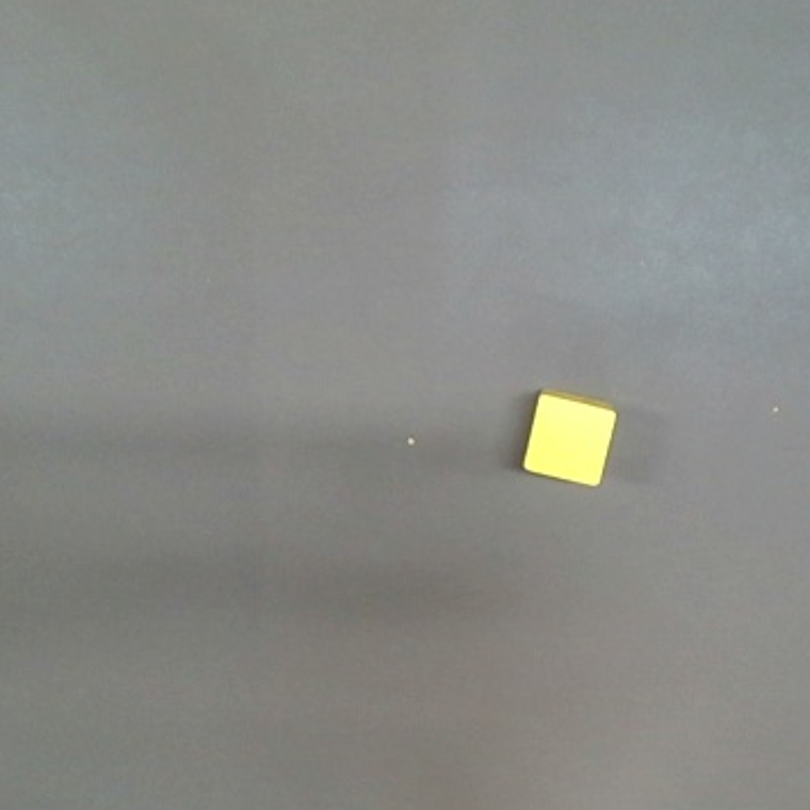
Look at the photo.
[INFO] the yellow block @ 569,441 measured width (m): 0.048
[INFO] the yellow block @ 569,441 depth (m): 0.553
